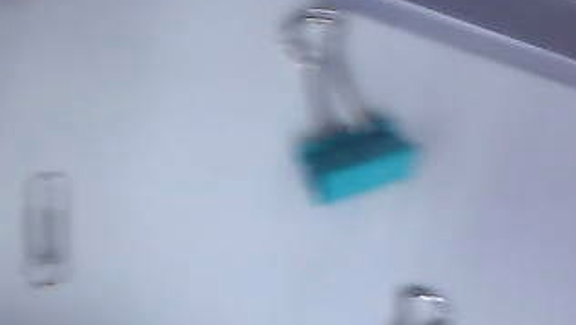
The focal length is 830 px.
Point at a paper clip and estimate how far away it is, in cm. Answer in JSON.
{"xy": [44, 221], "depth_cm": 20.9}
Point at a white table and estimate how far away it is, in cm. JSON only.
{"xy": [210, 271], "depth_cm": 21.5}
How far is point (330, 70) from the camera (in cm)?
21.9
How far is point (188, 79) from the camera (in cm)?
21.4
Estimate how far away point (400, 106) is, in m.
0.222
